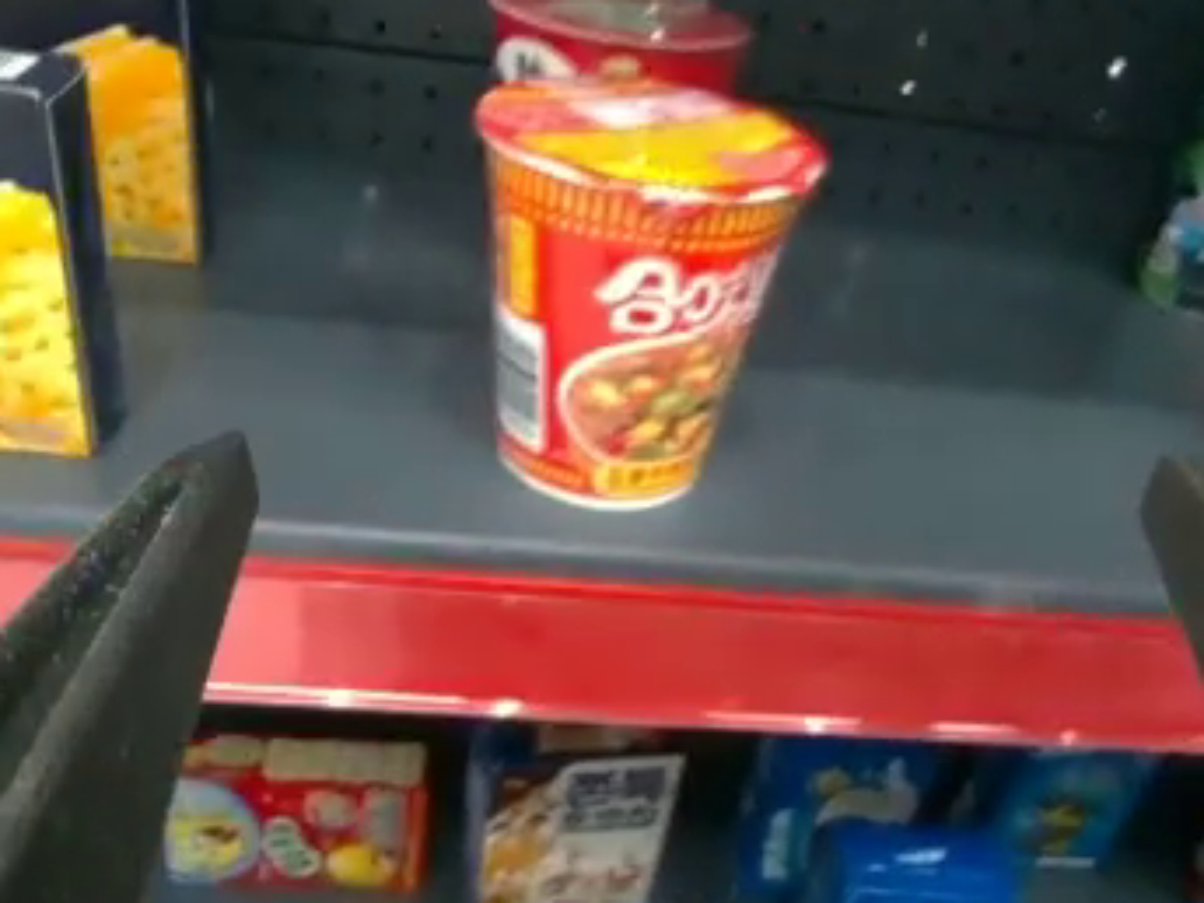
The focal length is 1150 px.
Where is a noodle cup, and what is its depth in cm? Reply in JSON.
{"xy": [652, 176], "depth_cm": 26.9}
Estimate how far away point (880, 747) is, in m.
0.667
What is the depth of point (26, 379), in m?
0.298
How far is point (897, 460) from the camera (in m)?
0.386
